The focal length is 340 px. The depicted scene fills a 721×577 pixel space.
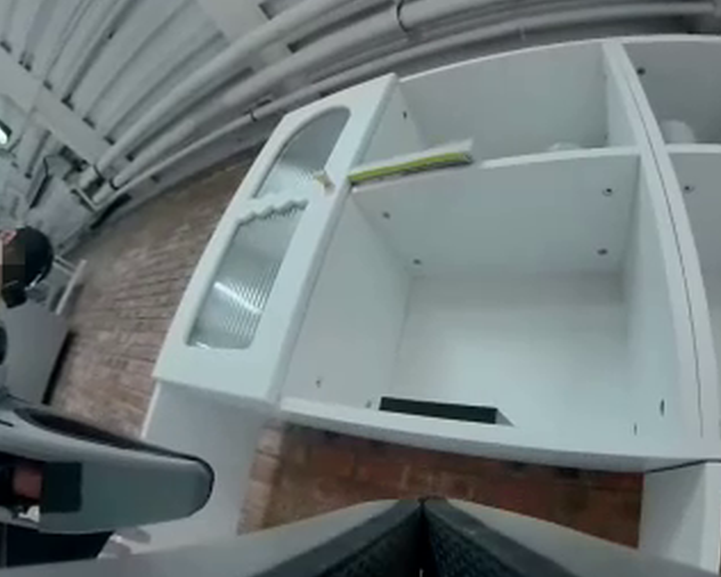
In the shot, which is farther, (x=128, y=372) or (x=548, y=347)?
(x=128, y=372)

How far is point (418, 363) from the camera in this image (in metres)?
0.576

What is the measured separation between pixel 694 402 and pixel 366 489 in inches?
21.50

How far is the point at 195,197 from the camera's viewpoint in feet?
5.980

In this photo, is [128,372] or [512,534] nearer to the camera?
[512,534]

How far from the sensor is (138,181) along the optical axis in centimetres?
212.2

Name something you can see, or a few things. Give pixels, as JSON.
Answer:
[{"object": "shelf", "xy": [564, 432]}]

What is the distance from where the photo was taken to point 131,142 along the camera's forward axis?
1884 millimetres

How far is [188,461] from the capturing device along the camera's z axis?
0.456 feet

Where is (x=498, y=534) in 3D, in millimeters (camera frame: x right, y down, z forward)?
(33, 64, 71)

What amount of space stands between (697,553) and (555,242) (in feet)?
1.406

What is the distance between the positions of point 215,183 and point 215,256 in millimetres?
1347

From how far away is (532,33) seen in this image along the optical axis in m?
0.940

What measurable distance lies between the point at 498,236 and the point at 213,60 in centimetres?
151.0

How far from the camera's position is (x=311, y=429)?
0.697m

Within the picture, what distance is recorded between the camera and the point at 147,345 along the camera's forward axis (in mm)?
1285

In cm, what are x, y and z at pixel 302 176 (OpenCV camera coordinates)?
(-10.2, -19.0, 58.9)

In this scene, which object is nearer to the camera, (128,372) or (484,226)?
(484,226)
